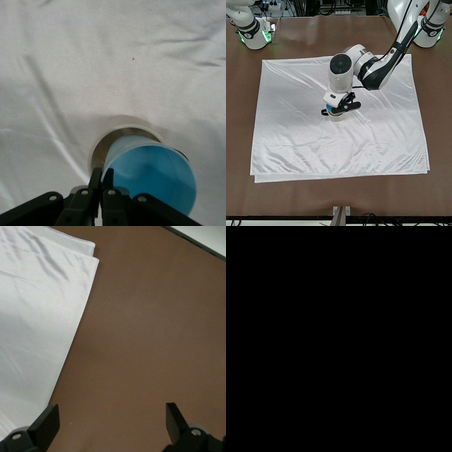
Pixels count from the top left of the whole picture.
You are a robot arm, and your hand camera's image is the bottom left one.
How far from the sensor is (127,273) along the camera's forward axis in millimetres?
565

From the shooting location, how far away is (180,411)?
631 millimetres

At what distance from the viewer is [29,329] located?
0.572m

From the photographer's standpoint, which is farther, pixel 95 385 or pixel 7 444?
pixel 95 385

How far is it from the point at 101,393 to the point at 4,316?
382 millimetres

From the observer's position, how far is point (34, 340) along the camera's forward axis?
57.7cm

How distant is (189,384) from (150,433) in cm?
22.4

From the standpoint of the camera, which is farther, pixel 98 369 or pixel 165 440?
pixel 165 440

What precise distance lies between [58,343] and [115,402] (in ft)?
0.895

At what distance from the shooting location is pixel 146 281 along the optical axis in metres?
0.570

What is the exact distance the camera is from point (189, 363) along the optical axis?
0.610 meters

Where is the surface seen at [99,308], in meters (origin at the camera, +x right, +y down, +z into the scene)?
(-0.041, -0.096, 0.575)

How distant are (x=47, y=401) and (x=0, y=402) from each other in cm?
14.4

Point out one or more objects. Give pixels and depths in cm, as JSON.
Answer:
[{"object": "cloth", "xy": [15, 320], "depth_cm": 56.7}]

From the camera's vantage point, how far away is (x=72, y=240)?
542mm

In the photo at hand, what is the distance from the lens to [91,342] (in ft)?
1.926

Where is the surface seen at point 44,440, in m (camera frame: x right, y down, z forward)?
(-0.046, 0.069, 0.125)

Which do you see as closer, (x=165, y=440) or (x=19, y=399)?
(x=19, y=399)
